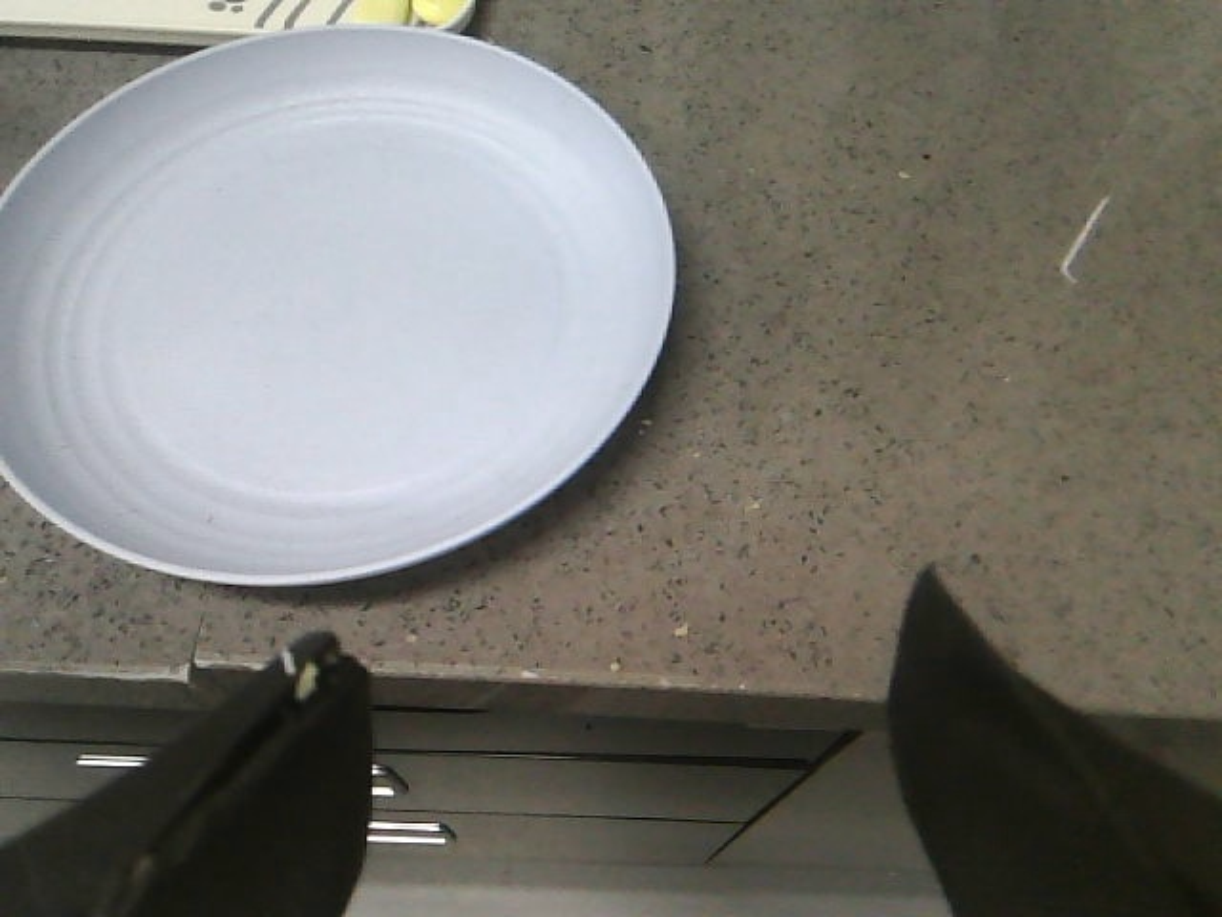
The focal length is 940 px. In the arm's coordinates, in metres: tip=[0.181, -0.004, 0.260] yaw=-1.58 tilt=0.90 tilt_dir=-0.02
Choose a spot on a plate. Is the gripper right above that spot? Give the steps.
Plate: pixel (337, 281)
Where the gripper would land: (627, 860)
Offset right in the picture ≈ -0.099 m
Offset up in the picture ≈ 0.188 m
Picture right, in the arm's axes = (cos(yaw), sin(yaw)) = (cos(-1.58), sin(-1.58)) = (-0.009, -1.000)
Picture up, in the arm's axes = (-sin(yaw), cos(yaw)) = (1.000, -0.009)
Move = offset right · picture right + offset up · picture up = -0.099 · (-0.009, -1.000) + 0.188 · (1.000, -0.009) = (0.189, 0.097) m
Target = tip + move = (0.181, -0.004) + (0.189, 0.097) = (0.370, 0.093) m
Distance to move = √(0.189² + 0.097²) = 0.212 m
Lined up (within 0.02 m)? 0.212 ≥ 0.02, so no
